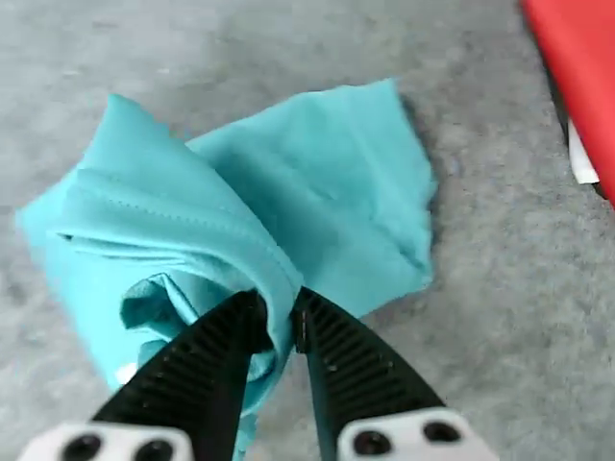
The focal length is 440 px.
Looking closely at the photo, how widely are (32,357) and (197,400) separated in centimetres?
18.3

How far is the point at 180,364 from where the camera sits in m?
0.093

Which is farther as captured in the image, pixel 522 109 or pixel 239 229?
pixel 522 109

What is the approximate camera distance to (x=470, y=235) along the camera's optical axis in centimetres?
21.9

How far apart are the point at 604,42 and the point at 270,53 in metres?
0.144

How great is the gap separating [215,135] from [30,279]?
12.2 cm

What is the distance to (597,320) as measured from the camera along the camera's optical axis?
22.7 cm

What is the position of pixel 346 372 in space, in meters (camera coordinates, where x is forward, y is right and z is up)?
(0.091, 0.010, -0.031)

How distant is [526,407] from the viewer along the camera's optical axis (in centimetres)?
23.3

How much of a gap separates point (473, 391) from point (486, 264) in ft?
0.224

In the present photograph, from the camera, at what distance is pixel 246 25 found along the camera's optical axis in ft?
0.670

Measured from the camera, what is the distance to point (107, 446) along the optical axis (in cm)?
7.0

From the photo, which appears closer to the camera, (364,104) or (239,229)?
(239,229)

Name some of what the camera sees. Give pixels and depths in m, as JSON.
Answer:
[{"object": "teal shirt", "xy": [318, 191], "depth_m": 0.193}, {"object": "grey tabletop", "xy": [481, 364], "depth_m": 0.229}]

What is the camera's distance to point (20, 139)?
0.209 m

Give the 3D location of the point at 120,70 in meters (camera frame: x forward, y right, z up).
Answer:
(0.205, -0.082, 0.072)

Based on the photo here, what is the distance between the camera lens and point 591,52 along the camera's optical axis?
0.184 metres
